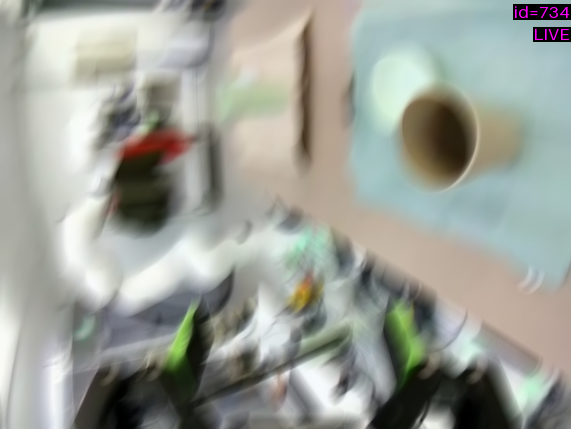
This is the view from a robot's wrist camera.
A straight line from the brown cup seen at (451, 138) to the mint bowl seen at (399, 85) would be twelve centimetres long.
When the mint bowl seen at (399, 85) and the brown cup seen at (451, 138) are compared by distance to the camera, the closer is the brown cup.
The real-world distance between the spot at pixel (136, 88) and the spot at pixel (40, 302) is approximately two hundred sixty-five centimetres.
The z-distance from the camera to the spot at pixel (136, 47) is three hundred one centimetres.
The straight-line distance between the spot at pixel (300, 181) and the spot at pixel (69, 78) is three hundred forty-six centimetres.
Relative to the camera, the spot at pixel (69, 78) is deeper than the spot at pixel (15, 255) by forty-two centimetres.
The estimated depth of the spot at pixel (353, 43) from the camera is forty-eight centimetres.
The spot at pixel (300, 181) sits seventy-seven centimetres from the camera.
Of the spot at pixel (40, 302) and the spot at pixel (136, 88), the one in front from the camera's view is the spot at pixel (40, 302).
